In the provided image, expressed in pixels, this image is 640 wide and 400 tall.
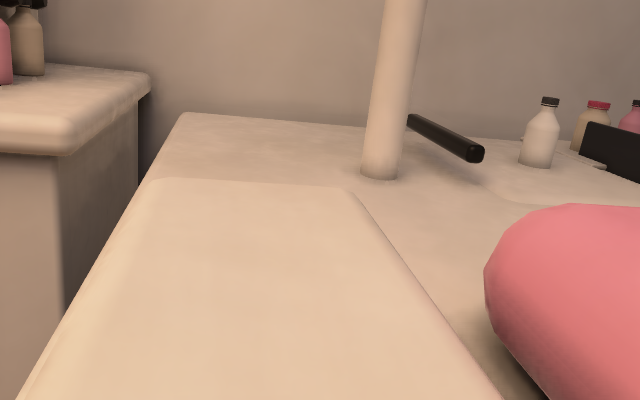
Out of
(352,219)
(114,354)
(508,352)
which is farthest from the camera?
(352,219)

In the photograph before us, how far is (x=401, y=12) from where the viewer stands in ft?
2.255

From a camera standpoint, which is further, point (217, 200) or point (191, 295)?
point (217, 200)

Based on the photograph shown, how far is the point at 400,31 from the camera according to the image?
2.280 ft

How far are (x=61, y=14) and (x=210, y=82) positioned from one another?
343 millimetres

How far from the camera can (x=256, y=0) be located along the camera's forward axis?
1.138m

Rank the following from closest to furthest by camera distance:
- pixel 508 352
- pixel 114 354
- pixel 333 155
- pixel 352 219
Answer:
1. pixel 114 354
2. pixel 508 352
3. pixel 352 219
4. pixel 333 155

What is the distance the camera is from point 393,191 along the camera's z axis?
712 millimetres

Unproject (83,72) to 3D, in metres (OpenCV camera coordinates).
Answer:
(-0.488, -0.263, 1.021)

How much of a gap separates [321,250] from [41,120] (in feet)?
1.420

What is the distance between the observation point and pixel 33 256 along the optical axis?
0.662m

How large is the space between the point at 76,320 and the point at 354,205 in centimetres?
25.7

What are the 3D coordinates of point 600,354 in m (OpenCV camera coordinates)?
(0.130, 0.071, 0.229)

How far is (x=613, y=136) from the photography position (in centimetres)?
103.0

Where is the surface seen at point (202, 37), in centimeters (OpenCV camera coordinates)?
(-27.2, -37.6, 114.5)

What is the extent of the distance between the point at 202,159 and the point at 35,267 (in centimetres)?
27.0

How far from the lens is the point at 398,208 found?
25.22 inches

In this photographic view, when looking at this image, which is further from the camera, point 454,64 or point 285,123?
point 454,64

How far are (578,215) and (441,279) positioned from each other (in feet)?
0.577

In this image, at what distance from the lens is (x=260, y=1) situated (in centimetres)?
114.0

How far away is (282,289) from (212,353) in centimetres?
7.0

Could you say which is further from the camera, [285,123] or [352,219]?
[285,123]

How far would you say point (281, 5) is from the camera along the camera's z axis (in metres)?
1.150
